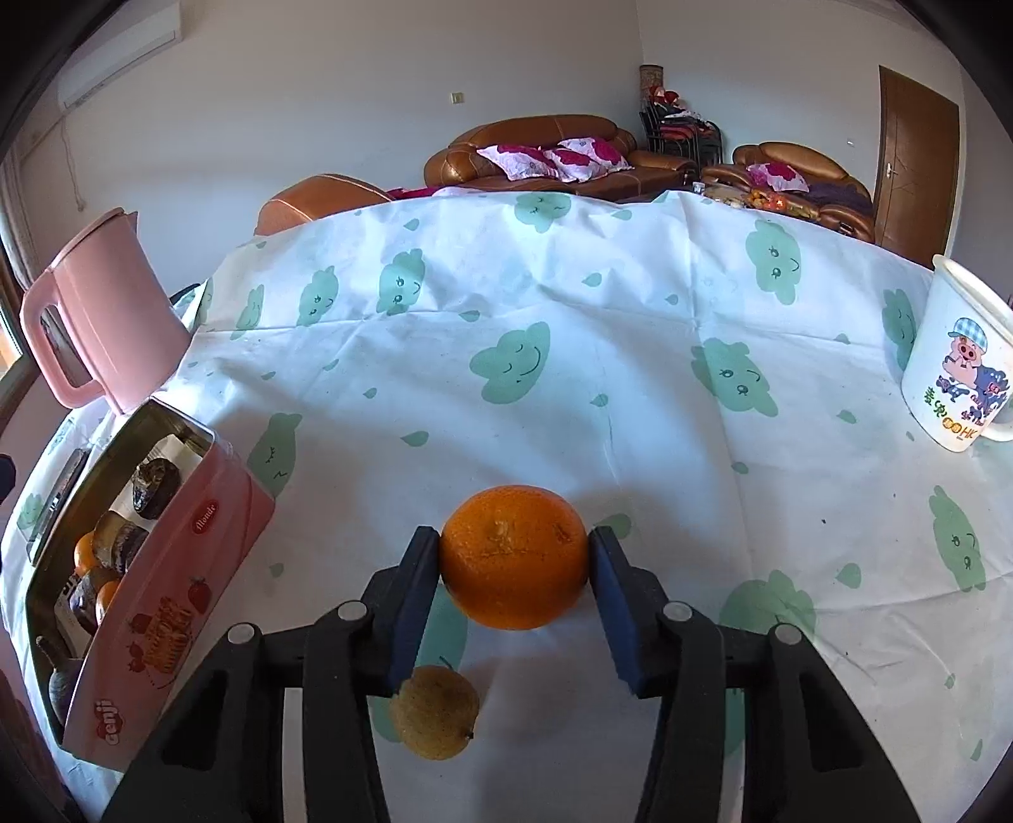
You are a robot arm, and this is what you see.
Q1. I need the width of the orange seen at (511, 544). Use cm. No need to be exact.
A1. Approximately 4 centimetres.

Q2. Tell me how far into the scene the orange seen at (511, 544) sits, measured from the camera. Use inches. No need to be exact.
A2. Approximately 4 inches.

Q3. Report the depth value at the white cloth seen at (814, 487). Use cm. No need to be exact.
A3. Approximately 13 centimetres.

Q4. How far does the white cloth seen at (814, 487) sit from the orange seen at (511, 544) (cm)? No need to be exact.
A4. Approximately 14 centimetres.

